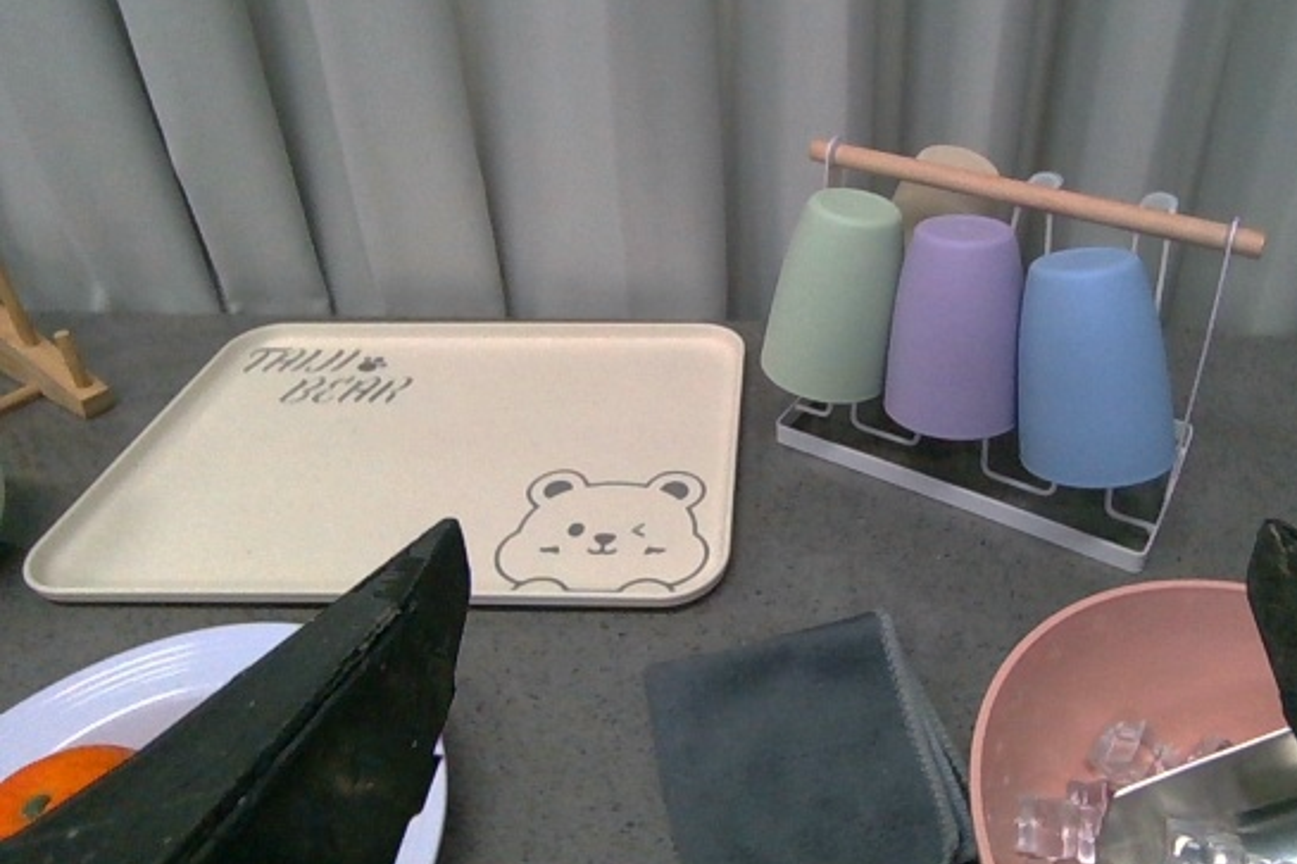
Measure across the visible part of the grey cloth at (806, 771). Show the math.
Real size ≈ 12.2 cm
Opposite edges: (666, 805), (948, 737)
Size in the image = √((948 − 666)² + (805 − 737)²) = 290 px
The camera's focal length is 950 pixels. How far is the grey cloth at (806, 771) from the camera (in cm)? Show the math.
Depth = focal length × real size / size in the image = 950 × 12.2 / 290 = 40.0 cm
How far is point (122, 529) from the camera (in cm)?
54.4
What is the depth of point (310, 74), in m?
0.66
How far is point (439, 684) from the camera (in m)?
0.09
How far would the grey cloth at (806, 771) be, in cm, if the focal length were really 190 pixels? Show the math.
Depth = focal length × real size / size in the image = 190 × 12.2 / 290 = 8.0 cm
